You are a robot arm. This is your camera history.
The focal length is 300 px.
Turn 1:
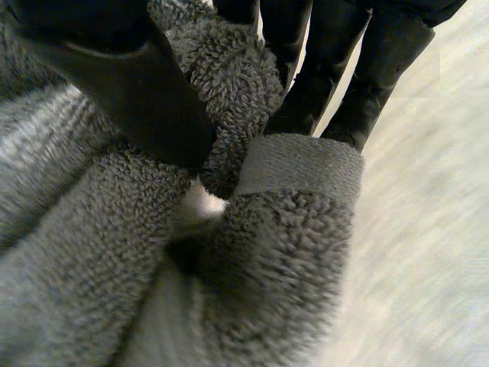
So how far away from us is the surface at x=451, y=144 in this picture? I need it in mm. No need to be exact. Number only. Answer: 484
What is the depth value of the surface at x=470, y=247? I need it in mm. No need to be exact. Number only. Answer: 453
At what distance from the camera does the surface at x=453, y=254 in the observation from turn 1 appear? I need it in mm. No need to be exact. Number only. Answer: 460
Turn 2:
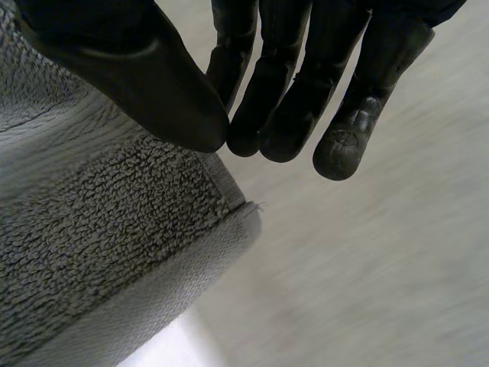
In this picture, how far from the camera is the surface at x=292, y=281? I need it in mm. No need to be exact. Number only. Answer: 500
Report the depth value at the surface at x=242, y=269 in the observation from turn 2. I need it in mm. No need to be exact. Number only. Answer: 521
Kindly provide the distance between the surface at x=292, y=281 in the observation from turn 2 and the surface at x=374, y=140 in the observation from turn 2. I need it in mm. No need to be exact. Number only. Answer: 266
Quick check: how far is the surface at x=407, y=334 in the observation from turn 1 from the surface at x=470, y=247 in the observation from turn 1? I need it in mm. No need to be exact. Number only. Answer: 166
